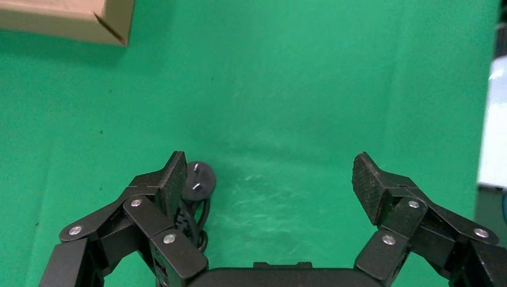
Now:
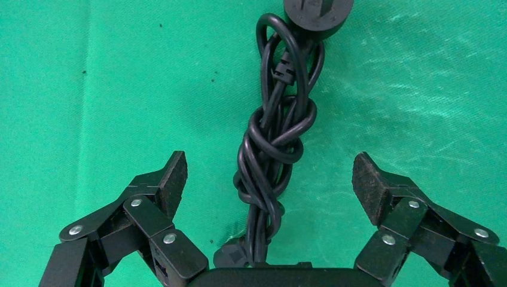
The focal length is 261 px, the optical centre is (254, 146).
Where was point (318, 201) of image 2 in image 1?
out of view
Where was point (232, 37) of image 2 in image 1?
hidden
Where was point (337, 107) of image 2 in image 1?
[230, 236]
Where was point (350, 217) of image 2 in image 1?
out of view
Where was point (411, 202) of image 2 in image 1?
on the gripper
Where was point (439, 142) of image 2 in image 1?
[299, 252]
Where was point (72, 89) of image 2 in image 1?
[23, 240]
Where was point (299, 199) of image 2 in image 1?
out of view
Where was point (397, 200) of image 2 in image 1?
on the gripper
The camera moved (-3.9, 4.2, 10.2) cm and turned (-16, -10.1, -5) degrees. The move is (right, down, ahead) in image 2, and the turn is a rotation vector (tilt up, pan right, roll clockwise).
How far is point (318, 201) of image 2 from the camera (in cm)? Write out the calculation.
Match in image 1: out of view, so can't triangulate
Estimated depth ≈ 20.5 cm
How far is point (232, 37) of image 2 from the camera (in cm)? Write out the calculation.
Match in image 1: hidden, so can't triangulate
Estimated depth ≈ 18.4 cm
